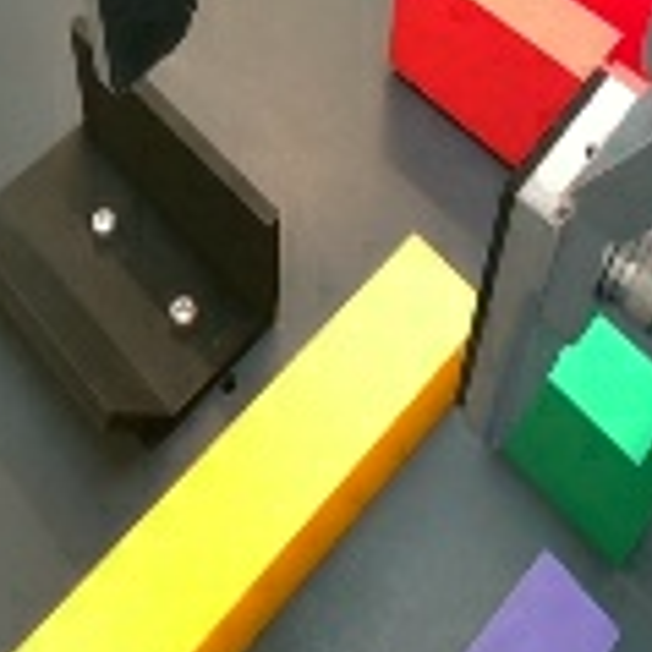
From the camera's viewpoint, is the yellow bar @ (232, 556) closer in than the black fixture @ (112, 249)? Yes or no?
yes
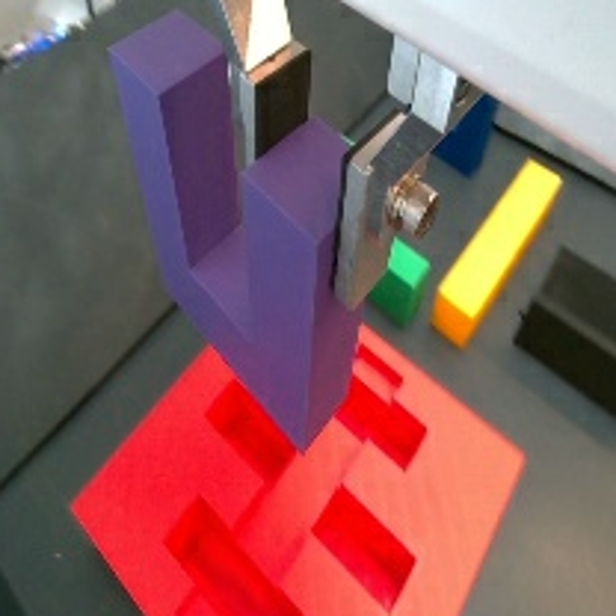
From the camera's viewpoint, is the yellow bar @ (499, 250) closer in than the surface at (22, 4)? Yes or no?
yes
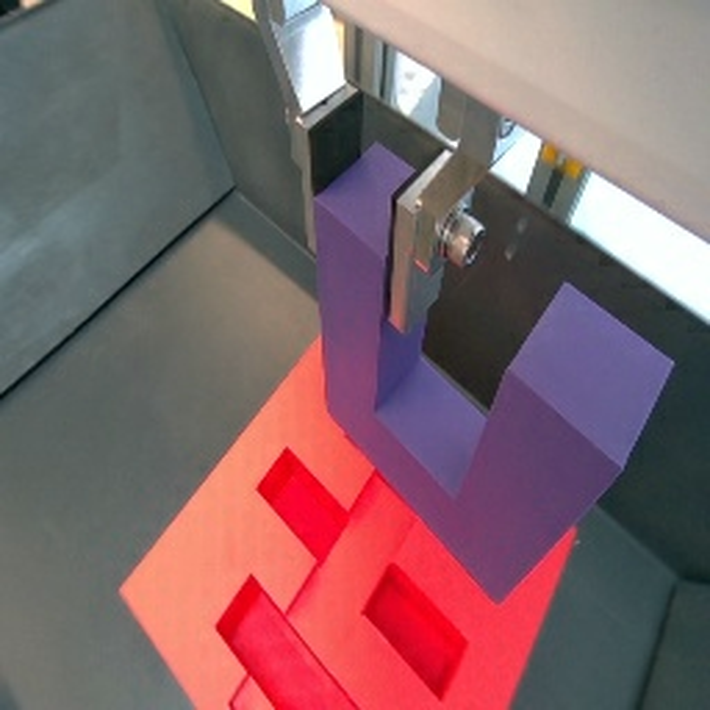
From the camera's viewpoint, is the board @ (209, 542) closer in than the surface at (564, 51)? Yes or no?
no
